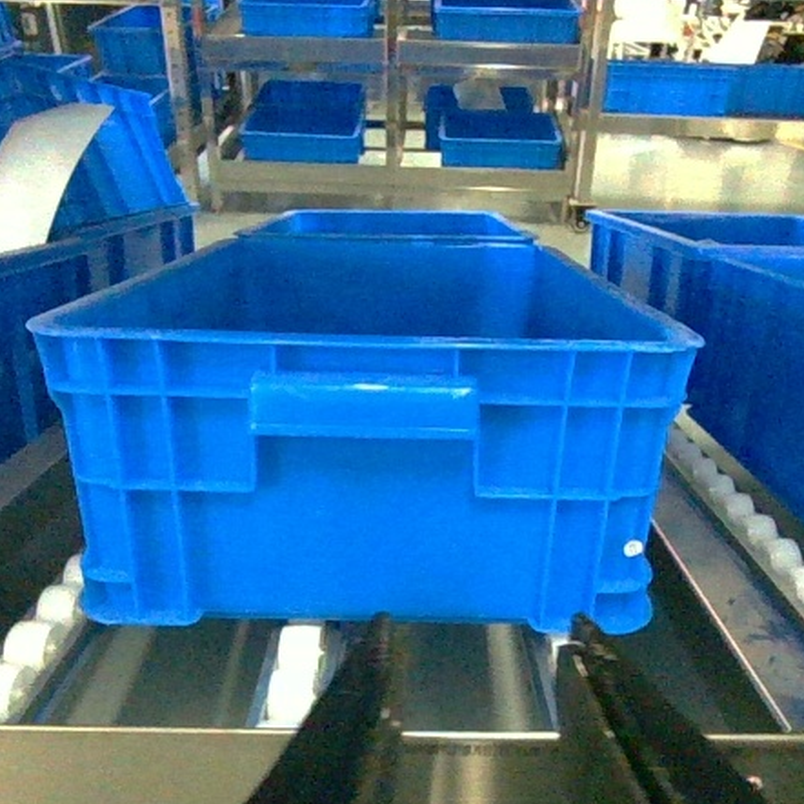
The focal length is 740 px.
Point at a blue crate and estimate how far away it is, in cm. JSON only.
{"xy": [333, 430], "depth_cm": 32.4}
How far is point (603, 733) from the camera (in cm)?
7.9
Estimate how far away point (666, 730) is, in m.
0.076
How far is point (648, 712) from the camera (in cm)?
8.0
